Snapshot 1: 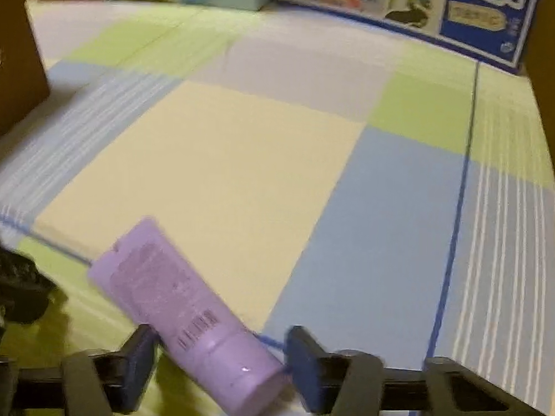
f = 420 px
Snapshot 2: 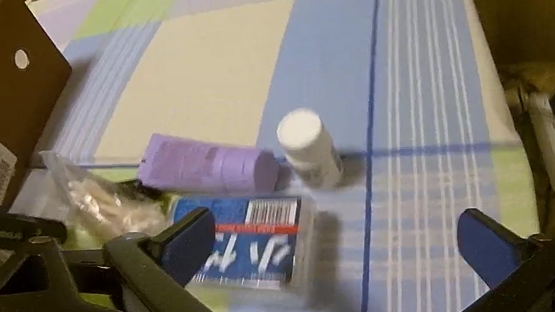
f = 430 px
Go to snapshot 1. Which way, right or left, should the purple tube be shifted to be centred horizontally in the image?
Right.

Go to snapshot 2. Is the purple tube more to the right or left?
Left.

